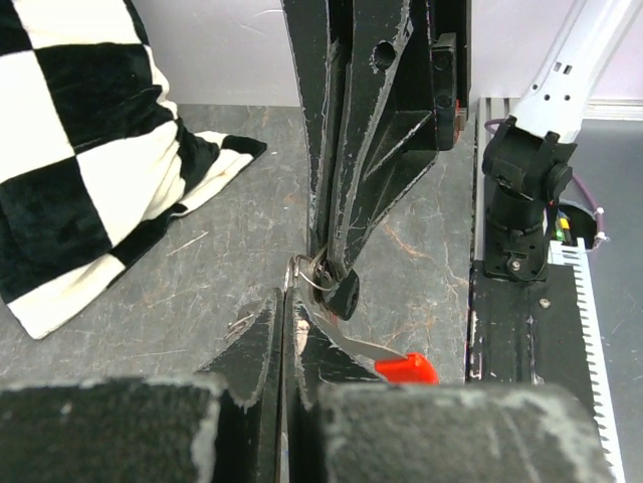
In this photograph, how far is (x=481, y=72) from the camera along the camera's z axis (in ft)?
2.53

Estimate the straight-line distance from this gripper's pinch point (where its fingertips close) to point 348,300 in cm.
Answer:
4.2

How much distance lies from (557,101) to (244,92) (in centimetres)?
60.1

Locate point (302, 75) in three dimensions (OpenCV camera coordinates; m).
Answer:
(-0.007, -0.061, 0.159)

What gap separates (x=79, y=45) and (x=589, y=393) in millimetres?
702

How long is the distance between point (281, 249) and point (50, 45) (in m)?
0.39

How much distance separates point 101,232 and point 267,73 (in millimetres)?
456

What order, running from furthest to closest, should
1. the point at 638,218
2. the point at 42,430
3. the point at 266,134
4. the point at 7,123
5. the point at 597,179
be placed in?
1. the point at 266,134
2. the point at 597,179
3. the point at 638,218
4. the point at 7,123
5. the point at 42,430

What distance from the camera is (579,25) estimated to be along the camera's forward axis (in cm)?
42.7

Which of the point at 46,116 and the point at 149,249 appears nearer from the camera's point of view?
the point at 46,116

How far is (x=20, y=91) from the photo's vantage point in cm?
50.1

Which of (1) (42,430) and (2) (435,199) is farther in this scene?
(2) (435,199)

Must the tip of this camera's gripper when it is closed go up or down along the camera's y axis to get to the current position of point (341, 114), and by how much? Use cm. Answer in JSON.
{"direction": "up", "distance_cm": 6.5}

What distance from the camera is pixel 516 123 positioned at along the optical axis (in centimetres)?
48.3

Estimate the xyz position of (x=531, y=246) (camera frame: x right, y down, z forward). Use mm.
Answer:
(259, 6, 555)

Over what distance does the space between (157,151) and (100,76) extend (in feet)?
0.39

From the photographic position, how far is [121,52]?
1.872ft

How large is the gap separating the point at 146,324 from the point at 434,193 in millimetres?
442

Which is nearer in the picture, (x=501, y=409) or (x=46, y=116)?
(x=501, y=409)

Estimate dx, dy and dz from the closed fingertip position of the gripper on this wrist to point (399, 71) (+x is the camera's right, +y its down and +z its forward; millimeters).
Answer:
(43, -86, 25)

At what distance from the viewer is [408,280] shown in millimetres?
553

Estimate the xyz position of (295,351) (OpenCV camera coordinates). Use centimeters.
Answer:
(-0.6, 2.3, 9.2)

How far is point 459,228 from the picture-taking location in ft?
1.98

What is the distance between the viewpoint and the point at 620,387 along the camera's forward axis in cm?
44.3

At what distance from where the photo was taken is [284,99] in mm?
868

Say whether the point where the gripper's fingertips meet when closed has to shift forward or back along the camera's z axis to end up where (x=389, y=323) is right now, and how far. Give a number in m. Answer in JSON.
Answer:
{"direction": "forward", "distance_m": 0.365}

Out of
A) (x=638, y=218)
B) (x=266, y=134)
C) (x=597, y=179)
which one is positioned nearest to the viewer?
(x=638, y=218)
